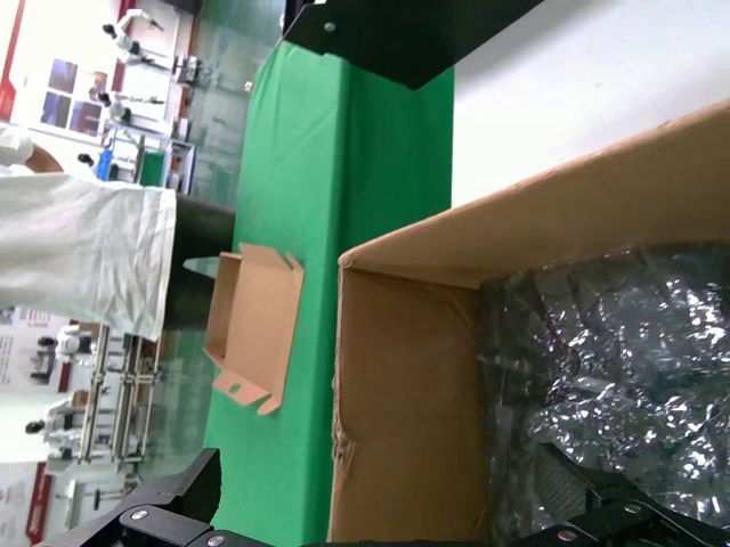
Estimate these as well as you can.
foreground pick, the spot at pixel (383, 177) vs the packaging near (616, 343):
The packaging near (616, 343)
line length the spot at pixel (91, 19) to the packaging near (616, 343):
9.47 m
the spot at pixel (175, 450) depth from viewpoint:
5.23 m
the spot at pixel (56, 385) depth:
6.96 m
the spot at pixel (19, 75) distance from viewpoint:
6.82 m
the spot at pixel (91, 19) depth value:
7.34 m
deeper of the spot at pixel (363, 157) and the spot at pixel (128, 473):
The spot at pixel (128, 473)
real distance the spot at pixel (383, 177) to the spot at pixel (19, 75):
8.53 m
